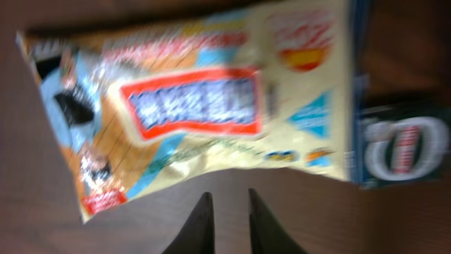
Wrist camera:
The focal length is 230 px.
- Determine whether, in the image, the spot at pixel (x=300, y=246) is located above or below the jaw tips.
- below
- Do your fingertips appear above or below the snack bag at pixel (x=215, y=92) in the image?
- below
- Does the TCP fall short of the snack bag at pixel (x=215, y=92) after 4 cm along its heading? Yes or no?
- yes
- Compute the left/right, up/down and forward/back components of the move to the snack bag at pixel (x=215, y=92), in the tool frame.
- left: 0.6 cm; up: 2.6 cm; forward: 8.3 cm
